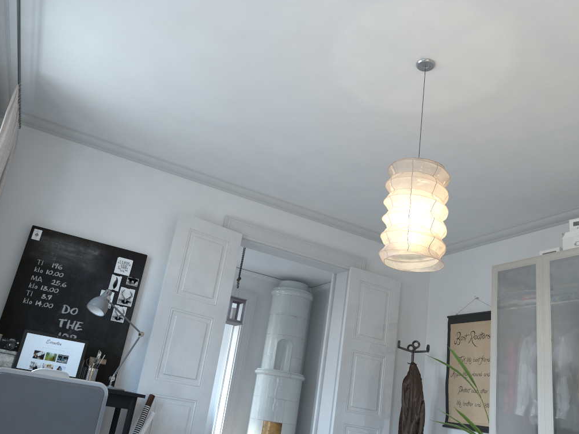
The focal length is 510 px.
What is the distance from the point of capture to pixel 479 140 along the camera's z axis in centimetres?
368

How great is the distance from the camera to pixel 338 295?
5542 mm

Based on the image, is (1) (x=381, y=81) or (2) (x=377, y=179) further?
(2) (x=377, y=179)

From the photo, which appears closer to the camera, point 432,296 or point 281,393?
point 432,296

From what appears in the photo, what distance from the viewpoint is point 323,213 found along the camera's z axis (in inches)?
214

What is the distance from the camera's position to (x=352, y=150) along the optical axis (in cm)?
410

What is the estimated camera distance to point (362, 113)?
11.8 ft

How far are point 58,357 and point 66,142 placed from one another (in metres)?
1.88

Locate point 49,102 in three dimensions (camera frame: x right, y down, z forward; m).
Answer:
(-1.92, -0.92, 4.11)

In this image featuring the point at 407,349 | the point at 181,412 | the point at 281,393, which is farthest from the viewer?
the point at 281,393

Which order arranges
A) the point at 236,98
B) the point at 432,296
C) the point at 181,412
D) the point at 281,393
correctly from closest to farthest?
1. the point at 236,98
2. the point at 181,412
3. the point at 432,296
4. the point at 281,393

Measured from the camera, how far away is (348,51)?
3.01 metres

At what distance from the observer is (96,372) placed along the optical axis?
3887mm

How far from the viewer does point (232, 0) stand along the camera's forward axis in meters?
2.78

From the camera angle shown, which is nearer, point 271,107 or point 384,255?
point 384,255

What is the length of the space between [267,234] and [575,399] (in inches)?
150

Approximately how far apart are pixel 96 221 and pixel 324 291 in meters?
4.67

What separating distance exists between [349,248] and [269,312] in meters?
3.09

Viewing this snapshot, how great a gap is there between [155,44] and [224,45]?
0.46 meters

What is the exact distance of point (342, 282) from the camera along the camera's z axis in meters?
5.55

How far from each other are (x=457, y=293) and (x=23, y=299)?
4.21 meters

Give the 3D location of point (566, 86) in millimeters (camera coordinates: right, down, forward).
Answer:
(1628, -767, 3007)

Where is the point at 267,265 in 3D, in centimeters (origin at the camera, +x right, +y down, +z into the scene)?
(-33, 73, 770)
